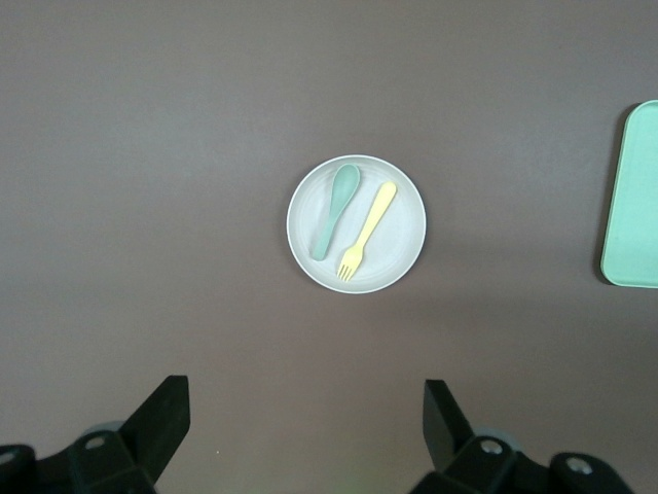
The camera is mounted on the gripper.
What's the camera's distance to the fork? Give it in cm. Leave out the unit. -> 59.1
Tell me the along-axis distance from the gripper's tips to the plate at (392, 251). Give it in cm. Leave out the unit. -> 43.7
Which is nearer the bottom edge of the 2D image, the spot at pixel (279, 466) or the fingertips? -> the spot at pixel (279, 466)
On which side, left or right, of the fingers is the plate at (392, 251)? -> right
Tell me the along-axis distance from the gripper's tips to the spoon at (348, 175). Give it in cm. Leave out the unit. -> 42.0
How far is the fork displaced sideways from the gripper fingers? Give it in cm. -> right 4.0
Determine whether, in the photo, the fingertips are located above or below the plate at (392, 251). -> below
